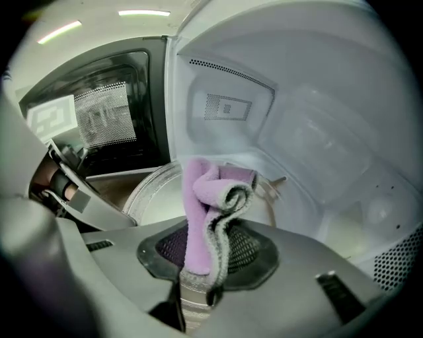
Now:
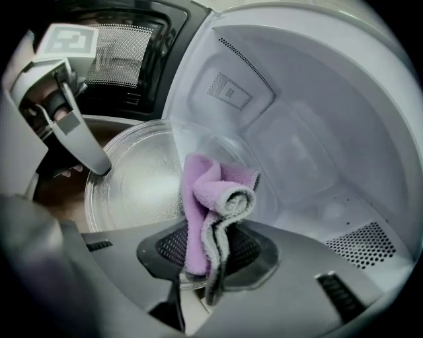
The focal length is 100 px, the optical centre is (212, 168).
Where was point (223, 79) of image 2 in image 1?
[215, 99]
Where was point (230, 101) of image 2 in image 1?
[230, 116]
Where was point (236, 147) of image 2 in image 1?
[254, 160]
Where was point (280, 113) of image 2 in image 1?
[285, 106]
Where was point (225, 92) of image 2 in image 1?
[221, 110]
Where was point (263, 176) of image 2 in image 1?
[292, 180]
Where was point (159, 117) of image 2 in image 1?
[169, 161]
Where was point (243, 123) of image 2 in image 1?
[252, 132]
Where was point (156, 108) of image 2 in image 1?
[162, 152]
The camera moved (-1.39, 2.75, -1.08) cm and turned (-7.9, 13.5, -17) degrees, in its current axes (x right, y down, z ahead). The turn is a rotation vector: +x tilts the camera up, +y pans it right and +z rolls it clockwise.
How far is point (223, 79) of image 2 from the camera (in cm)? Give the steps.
Same point in image 1: (215, 99)
Lens distortion: too large to triangulate
Estimated depth ≈ 17.6 cm
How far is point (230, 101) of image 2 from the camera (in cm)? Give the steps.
Same point in image 1: (230, 116)
Lens distortion: too large to triangulate
Estimated depth ≈ 23.6 cm
